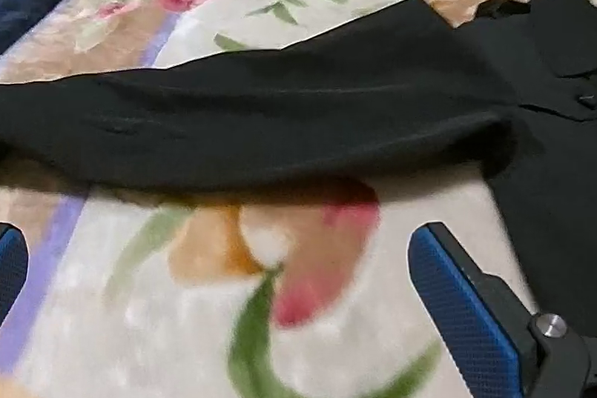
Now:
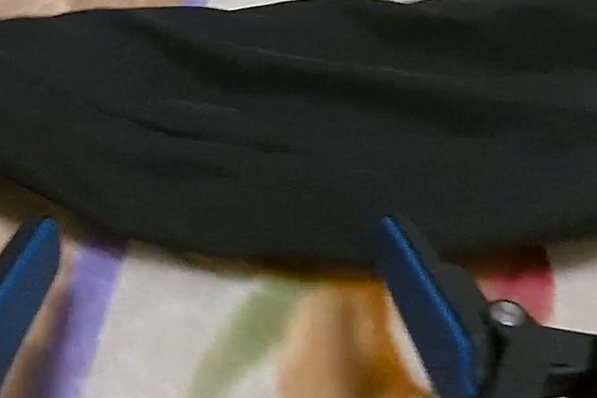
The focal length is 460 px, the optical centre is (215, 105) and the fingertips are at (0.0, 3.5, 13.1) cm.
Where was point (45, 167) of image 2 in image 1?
[44, 151]
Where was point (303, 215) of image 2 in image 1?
[187, 169]
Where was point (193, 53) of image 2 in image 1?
[134, 93]
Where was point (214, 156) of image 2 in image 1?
[140, 143]
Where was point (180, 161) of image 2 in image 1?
[121, 147]
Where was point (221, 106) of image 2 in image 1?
[148, 118]
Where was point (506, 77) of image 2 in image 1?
[343, 83]
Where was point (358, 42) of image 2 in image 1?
[240, 76]
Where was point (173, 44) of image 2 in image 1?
[123, 88]
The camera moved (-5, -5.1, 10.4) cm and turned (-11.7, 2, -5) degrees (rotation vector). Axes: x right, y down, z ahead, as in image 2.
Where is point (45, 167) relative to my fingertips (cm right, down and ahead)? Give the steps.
In image 1: (44, 151)
Lens distortion: small
With the camera's turn undone = (44, 151) rotated by (11.7, -2, 5) degrees = (25, 41)
Parallax in y = 41 - 167 = -126 px
Pixels from centre = 41 - 105 = -64 px
Depth = (focal length * move down - pixels from centre * move ahead) / parallax = (460 * (-5.1) - (-64) * 10.4) / (-126) = (-2346 - (-665.6)) / (-126) = -1680.4 / (-126) = 13.3 cm
Right of the camera ≈ -5.2 cm
Down from the camera ≈ 1.9 cm
Offset = (right, down, depth) - fingertips = (-5.2, 1.9, 13.3) - (0.0, 3.5, 13.1) = (-5.2, -1.6, 0.2) cm
Between the fingers? no
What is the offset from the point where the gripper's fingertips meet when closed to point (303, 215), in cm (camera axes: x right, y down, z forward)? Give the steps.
In image 1: (187, 169)
Lens distortion: small
With the camera's turn undone = (187, 169) rotated by (11.7, -2, 5) degrees = (170, 71)
Parallax in y = 71 - 215 = -144 px
Pixels from centre = 71 - 105 = -34 px
Depth = (focal length * move down - pixels from centre * move ahead) / parallax = (460 * (-5.1) - (-34) * 10.4) / (-144) = (-2346 - (-353.6)) / (-144) = -1992.4 / (-144) = 13.8 cm
Right of the camera = (x - centre x) * depth / focal length = (303 - 215) * 13.8 / 460 = 2.6 cm
Down from the camera = (y - centre y) * depth / focal length = (215 - 105) * 13.8 / 460 = 3.3 cm
Offset = (right, down, depth) - fingertips = (2.6, 3.3, 13.8) - (0.0, 3.5, 13.1) = (2.6, -0.2, 0.7) cm
Between the fingers? maybe
